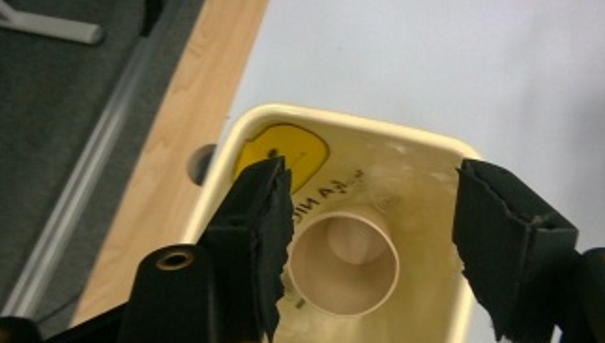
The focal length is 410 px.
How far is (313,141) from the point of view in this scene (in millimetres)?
280

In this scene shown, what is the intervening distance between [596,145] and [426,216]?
19.1cm

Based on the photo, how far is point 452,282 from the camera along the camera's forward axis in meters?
0.214

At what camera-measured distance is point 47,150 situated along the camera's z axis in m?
1.329

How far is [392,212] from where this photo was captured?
319 millimetres

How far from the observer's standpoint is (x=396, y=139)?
239 millimetres

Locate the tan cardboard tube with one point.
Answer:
(345,265)

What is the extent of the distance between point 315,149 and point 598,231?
0.249 meters

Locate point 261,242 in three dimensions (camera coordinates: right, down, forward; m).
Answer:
(-0.008, 0.014, 0.079)

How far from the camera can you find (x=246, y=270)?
7.6 centimetres

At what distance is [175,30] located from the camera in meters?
1.389

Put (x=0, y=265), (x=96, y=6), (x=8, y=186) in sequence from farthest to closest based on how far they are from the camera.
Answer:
(x=96, y=6) > (x=8, y=186) > (x=0, y=265)

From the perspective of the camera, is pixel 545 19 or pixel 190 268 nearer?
pixel 190 268

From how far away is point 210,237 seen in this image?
2.97 inches

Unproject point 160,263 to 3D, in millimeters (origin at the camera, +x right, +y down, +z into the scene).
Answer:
(-24, 16, 72)

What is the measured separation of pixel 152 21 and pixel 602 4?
1.327 metres

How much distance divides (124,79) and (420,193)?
1.291 metres

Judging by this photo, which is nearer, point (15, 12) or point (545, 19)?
point (545, 19)
